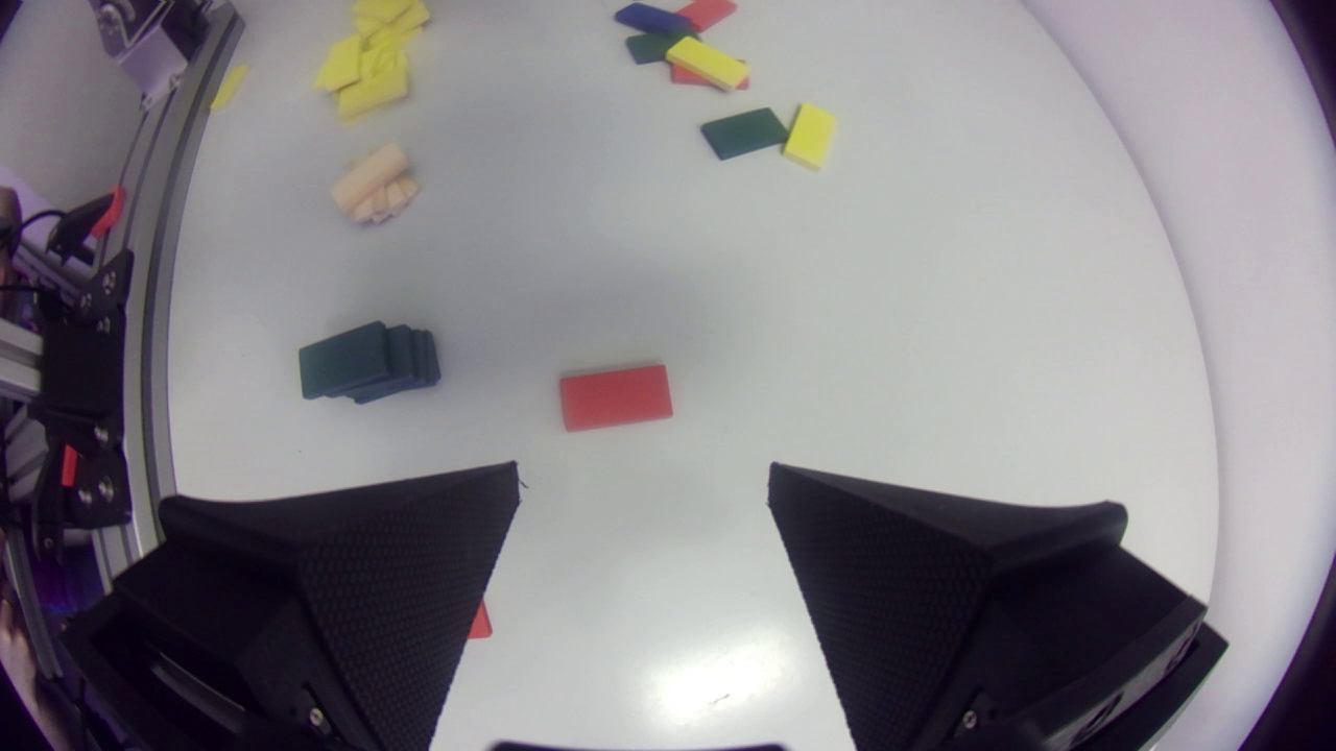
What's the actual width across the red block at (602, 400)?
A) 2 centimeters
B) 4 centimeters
A)
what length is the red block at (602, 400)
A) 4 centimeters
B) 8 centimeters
A)
